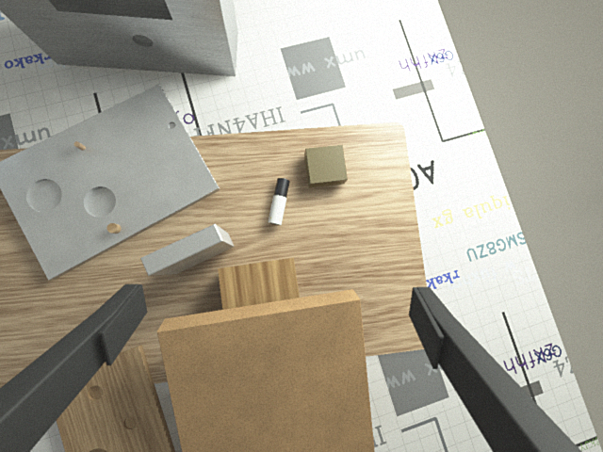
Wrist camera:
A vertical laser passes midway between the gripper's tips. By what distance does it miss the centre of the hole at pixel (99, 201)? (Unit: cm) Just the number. 20.0
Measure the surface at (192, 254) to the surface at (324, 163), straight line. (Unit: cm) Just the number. 17.0
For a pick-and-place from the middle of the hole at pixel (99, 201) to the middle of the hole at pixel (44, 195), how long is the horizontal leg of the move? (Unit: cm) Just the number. 5.6
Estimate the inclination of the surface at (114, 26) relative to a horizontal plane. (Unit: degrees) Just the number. 90
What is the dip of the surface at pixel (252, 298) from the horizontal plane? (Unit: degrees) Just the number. 0
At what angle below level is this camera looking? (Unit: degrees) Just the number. 82
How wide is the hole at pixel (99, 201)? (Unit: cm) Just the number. 3.2
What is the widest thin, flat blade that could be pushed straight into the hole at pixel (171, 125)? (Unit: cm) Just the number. 0.8
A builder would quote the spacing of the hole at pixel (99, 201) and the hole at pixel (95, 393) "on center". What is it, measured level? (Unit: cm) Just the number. 19.0
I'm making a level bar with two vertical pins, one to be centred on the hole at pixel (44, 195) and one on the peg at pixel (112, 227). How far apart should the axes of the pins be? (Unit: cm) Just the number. 8.1
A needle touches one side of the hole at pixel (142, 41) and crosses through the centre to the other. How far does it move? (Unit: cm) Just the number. 1.9
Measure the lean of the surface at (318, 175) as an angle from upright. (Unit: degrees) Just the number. 90
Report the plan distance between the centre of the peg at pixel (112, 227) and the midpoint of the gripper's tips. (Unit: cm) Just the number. 17.3
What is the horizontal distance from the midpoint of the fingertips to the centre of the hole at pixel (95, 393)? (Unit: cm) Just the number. 20.8
